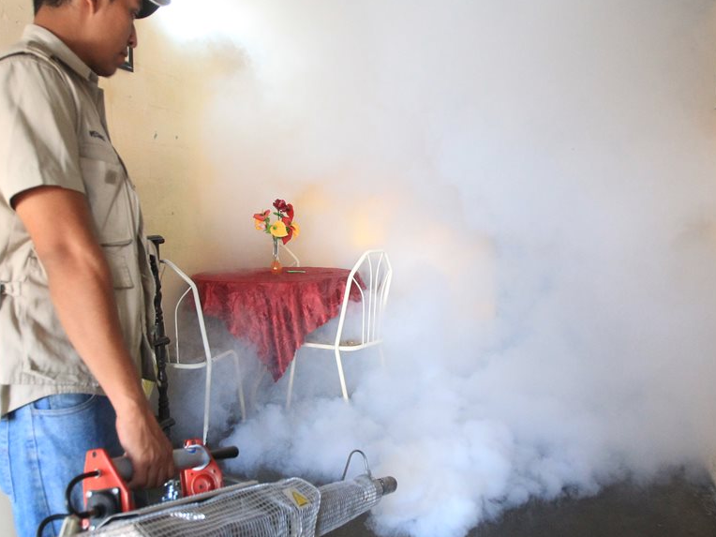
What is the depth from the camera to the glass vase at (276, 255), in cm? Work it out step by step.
Edge pixels: (276, 238), (276, 272)
True size across the view ≈ 20.4 cm
Size in pixels = 272 - 238 = 34 px
Focal length ≈ 590 px
Depth = focal length · true size / size in pixels = 590 · 20.4 / 34 = 354.0 cm
